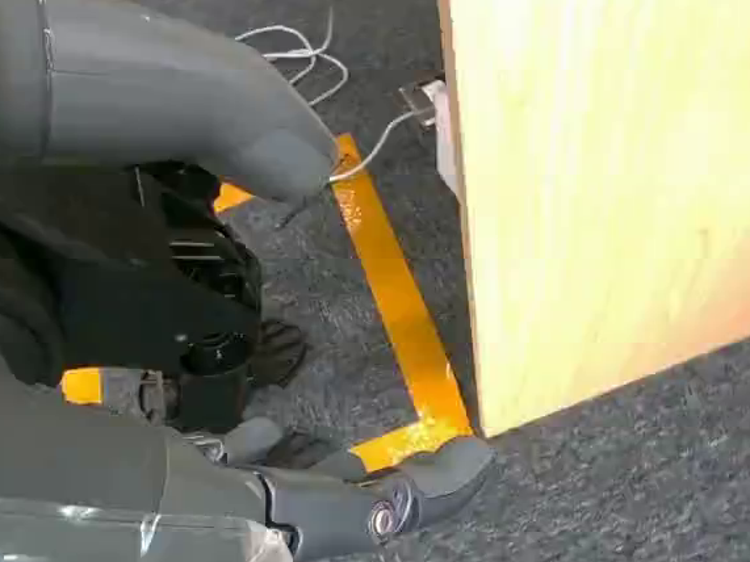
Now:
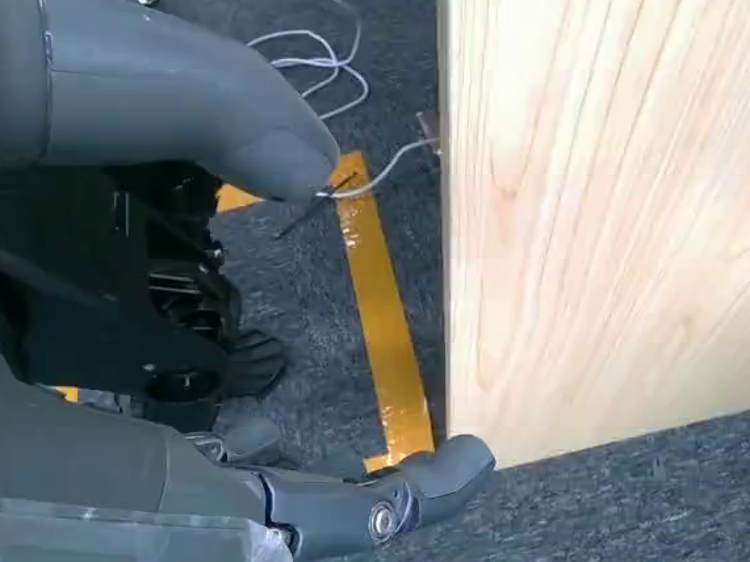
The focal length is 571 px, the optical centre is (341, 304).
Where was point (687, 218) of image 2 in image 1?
[693, 115]
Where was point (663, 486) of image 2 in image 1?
[699, 413]
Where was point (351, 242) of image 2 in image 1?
[352, 222]
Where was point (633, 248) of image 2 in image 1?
[643, 155]
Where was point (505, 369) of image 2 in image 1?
[529, 306]
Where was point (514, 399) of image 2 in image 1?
[540, 339]
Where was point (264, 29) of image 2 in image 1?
[237, 29]
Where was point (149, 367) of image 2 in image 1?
[180, 337]
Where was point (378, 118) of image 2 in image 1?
[362, 99]
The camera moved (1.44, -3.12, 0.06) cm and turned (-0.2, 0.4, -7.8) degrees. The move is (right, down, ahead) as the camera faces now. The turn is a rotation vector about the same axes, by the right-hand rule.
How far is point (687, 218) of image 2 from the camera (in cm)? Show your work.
Same point in image 1: (693, 115)
Lens distortion: small
Without the rotation = (693, 115) rotated by (0.2, -0.4, 7.8) degrees = (710, 163)
Shift in y = 163 - 218 = -55 px
Pixels from centre = 163 - 304 = -141 px
Depth = (focal length * move down - pixels from centre * move ahead) / shift = (571 * (-3.12) - (-141) * 0.06) / (-55) = (-1781.52 - (-8.46)) / (-55) = -1773.06 / (-55) = 32.2 cm
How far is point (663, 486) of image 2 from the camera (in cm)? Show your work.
Same point in image 1: (699, 413)
Lens distortion: small
Without the rotation = (699, 413) rotated by (0.2, -0.4, 7.8) degrees = (675, 458)
Shift in y = 458 - 486 = -28 px
Pixels from centre = 458 - 304 = 154 px
Depth = (focal length * move down - pixels from centre * move ahead) / shift = (571 * (-3.12) - 154 * 0.06) / (-28) = (-1781.52 - 9.24) / (-28) = -1790.76 / (-28) = 64.0 cm
